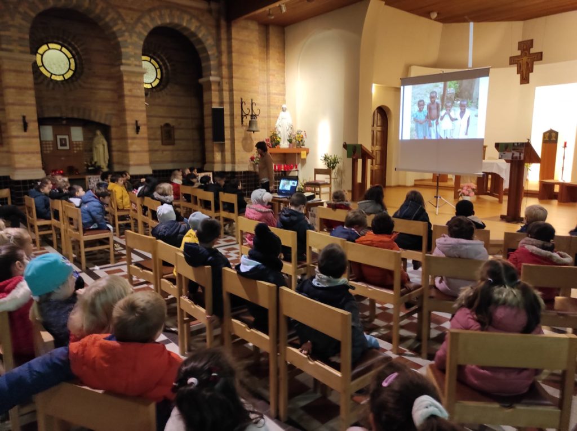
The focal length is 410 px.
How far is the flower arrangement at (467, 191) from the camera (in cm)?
736.3
